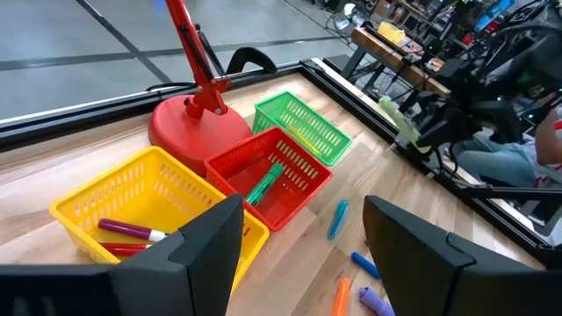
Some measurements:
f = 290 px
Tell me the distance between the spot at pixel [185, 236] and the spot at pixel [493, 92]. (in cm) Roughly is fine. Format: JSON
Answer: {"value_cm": 52}
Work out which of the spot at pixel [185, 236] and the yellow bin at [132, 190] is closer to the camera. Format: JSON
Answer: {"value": "spot at pixel [185, 236]"}
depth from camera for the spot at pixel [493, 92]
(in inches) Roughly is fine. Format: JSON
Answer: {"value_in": 17}
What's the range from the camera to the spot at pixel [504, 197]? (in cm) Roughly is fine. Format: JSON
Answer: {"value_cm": 61}
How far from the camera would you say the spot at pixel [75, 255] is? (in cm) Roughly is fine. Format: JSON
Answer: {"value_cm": 25}
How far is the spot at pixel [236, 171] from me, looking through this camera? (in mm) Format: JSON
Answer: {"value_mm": 395}
